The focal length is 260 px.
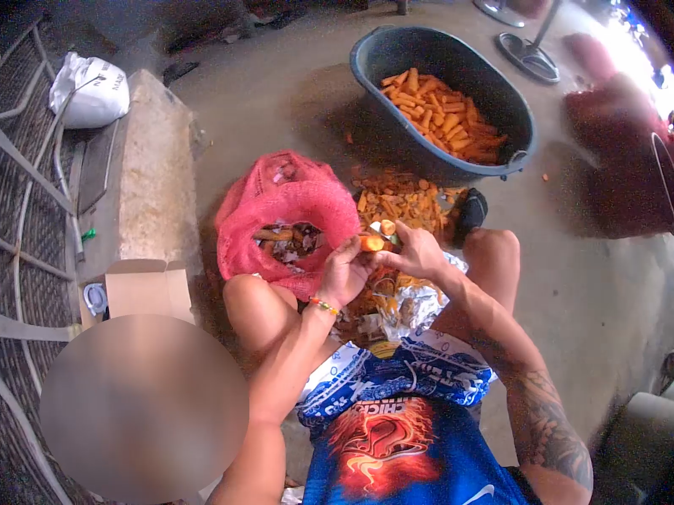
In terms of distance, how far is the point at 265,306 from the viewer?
457mm

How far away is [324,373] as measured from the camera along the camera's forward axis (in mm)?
462

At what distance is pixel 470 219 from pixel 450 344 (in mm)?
597

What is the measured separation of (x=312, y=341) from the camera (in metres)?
0.43

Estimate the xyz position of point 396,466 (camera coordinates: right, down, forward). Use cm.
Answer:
(8.0, 27.1, 23.7)

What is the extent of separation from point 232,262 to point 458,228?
2.607 ft

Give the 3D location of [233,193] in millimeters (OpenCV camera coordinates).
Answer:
(-320, -186, 741)

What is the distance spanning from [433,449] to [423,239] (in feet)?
1.19

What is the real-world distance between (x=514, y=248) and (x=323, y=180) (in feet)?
1.78

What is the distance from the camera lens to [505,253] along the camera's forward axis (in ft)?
1.36

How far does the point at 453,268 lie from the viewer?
1.404ft

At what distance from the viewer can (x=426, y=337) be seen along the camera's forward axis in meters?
0.52

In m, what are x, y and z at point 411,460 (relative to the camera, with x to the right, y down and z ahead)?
(0.102, 0.273, 0.248)

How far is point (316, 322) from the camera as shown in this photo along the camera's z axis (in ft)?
1.43

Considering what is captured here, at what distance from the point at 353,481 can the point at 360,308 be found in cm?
61.6

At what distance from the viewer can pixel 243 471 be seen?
0.22 metres

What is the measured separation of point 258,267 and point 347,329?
13.96 inches

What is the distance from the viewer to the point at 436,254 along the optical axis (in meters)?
0.44
